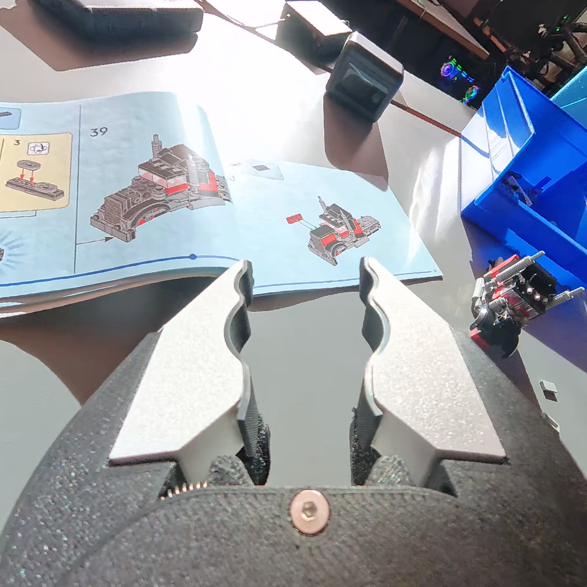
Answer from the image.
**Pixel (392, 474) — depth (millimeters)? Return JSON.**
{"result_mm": 57}

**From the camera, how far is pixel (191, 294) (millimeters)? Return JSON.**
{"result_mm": 176}

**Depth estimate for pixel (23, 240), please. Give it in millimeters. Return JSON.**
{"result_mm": 149}

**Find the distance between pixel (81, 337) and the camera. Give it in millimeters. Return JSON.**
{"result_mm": 144}

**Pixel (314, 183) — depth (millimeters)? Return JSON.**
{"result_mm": 278}

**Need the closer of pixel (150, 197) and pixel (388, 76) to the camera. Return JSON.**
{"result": "pixel (150, 197)"}

